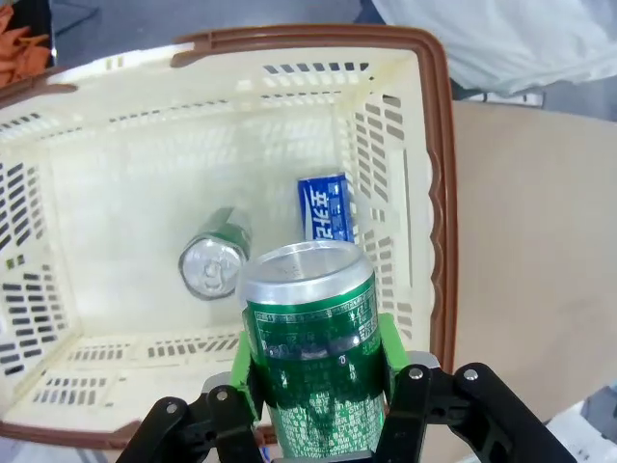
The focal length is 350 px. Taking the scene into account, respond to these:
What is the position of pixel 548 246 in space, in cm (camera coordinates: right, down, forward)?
(37.5, 1.5, 46.2)

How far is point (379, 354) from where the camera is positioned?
12.0 cm

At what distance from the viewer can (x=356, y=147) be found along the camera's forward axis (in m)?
0.34

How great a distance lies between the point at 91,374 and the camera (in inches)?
10.89

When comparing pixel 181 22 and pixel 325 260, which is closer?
pixel 325 260

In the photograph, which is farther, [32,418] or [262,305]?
[32,418]

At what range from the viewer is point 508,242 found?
1.471ft

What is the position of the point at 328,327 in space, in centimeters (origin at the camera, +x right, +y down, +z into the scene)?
(0.6, 2.8, 10.7)

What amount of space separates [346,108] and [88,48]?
132.7 cm

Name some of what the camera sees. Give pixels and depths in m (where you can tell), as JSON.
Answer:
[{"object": "blue can", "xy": [324, 205], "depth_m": 0.341}, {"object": "slimmer green can", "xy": [213, 262]}, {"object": "held green can", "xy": [314, 357], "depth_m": 0.108}]

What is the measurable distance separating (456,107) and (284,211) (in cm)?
26.2

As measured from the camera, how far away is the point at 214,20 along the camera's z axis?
1120 mm

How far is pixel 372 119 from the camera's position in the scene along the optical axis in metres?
0.28

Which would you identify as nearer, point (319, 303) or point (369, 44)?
point (319, 303)

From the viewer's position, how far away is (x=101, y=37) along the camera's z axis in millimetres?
1061

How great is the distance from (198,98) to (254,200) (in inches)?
5.24

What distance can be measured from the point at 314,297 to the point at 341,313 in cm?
1.0

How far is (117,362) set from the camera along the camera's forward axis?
307 mm
